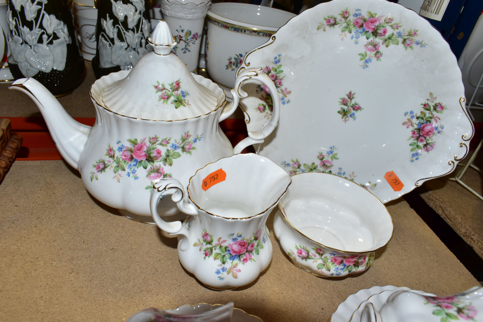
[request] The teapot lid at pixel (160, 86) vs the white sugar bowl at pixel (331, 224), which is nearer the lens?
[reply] Looks like the teapot lid.
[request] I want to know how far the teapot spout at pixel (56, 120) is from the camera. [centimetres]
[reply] About 38.4 centimetres.
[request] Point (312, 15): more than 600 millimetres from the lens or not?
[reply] No.
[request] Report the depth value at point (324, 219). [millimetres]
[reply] Maybe 438 millimetres.
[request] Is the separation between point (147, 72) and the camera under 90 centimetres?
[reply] Yes.
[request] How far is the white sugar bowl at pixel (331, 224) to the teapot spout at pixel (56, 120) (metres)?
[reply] Around 0.284 metres, point to point.
